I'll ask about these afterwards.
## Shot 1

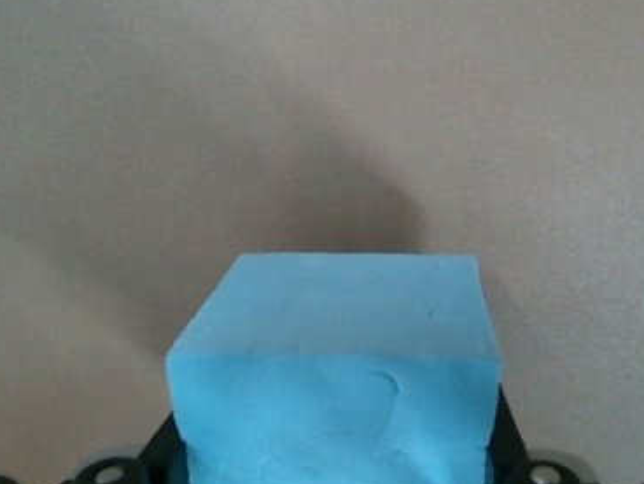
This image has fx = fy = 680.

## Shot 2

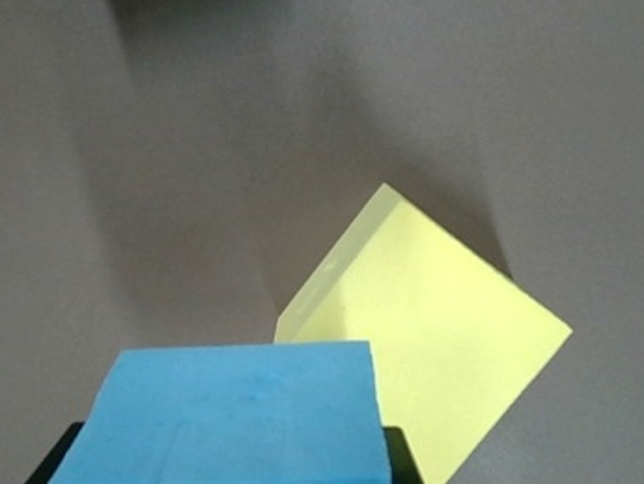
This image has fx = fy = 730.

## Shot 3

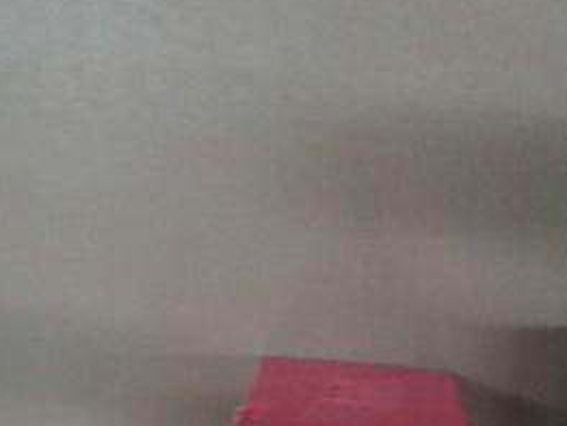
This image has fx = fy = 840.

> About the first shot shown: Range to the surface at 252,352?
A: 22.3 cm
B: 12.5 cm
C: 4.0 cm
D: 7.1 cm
B: 12.5 cm
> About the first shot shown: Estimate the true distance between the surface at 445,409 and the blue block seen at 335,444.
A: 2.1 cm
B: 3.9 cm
A: 2.1 cm
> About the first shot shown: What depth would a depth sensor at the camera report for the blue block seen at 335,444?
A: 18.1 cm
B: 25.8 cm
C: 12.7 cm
C: 12.7 cm
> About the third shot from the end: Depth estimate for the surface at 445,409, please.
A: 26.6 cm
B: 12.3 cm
B: 12.3 cm
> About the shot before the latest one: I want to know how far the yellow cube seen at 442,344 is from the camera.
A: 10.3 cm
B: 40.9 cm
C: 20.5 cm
C: 20.5 cm
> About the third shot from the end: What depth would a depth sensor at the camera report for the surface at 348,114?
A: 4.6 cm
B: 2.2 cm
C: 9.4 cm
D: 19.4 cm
D: 19.4 cm
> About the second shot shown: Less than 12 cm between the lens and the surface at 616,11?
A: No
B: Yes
A: No
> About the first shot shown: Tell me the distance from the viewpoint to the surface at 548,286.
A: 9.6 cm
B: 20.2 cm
B: 20.2 cm
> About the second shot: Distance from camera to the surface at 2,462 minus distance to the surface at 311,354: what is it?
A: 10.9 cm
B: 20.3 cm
A: 10.9 cm
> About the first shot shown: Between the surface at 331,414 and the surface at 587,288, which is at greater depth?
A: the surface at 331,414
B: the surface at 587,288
B: the surface at 587,288
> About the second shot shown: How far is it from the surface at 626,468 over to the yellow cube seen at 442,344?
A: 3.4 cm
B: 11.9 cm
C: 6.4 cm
B: 11.9 cm
